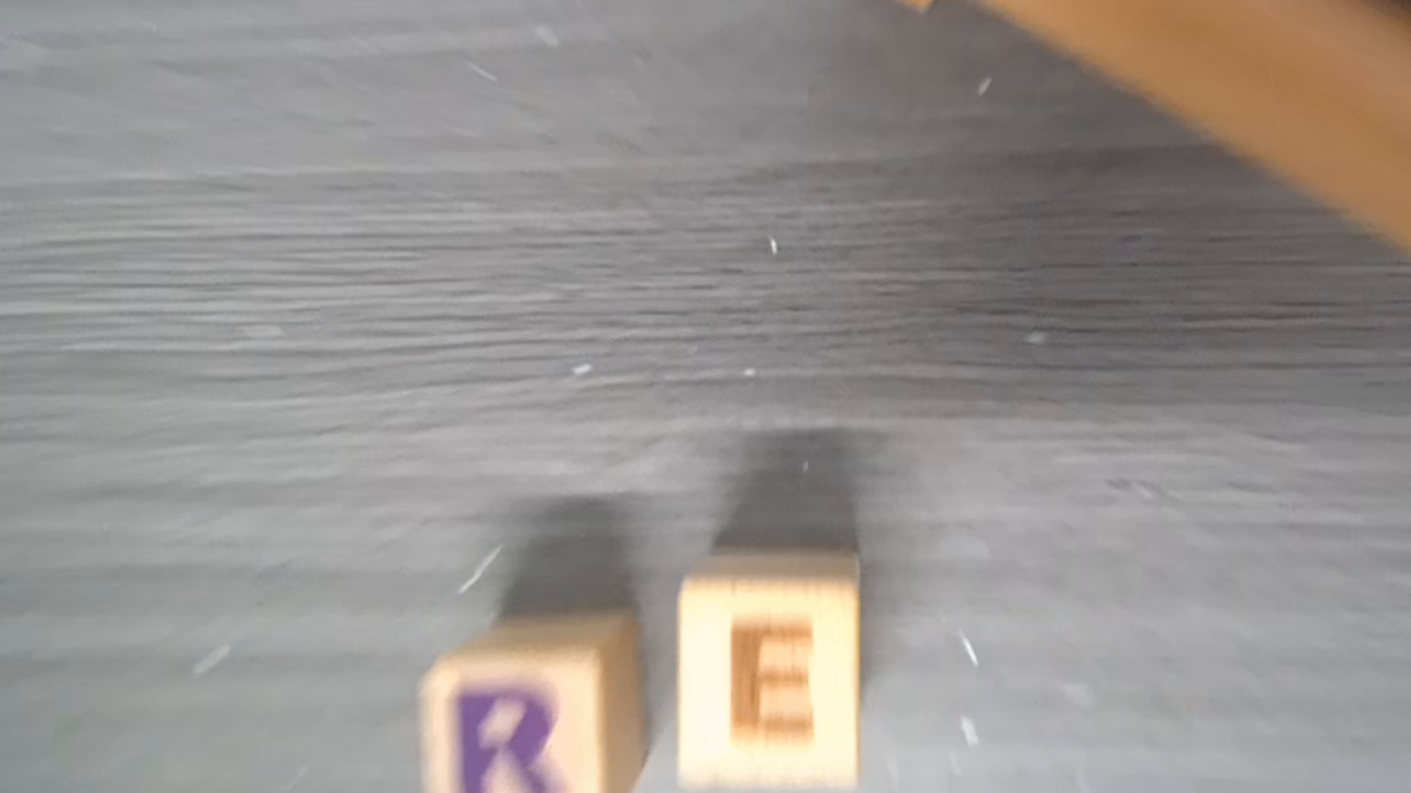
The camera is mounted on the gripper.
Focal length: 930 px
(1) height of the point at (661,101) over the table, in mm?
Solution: 0
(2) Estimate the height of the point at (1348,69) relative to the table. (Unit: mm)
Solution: 59
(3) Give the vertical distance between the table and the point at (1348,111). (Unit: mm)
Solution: 56
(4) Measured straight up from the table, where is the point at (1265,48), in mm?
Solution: 58
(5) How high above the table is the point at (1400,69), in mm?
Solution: 59
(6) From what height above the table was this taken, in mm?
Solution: 188
